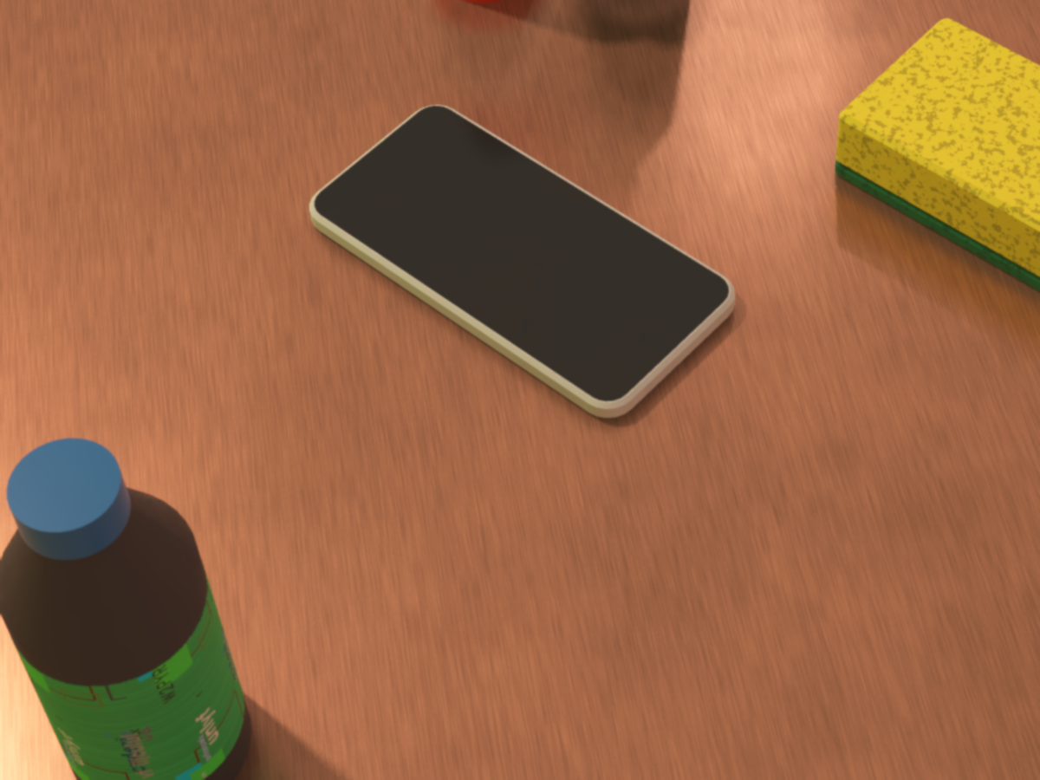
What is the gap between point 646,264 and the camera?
783mm

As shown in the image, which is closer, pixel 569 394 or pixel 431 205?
pixel 569 394

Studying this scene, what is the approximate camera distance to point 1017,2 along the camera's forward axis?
2.836 feet

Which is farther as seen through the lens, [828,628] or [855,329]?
[855,329]

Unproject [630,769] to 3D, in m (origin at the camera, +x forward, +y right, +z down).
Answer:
(0.672, 0.033, 0.115)

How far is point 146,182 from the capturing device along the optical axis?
832 mm

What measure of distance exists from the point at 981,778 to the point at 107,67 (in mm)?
438

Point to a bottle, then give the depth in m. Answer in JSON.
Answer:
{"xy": [118, 623], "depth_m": 0.592}

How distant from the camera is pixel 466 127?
828 millimetres

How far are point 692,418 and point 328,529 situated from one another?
128 mm

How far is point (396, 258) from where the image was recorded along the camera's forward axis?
31.14 inches

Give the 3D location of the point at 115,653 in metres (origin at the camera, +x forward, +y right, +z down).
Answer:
(0.595, -0.108, 0.071)

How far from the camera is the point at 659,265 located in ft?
2.566

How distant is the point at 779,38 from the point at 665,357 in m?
0.169

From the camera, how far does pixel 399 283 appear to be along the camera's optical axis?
792 mm

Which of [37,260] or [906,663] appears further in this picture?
[37,260]

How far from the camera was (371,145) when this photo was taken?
32.96 inches

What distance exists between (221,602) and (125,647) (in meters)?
0.122
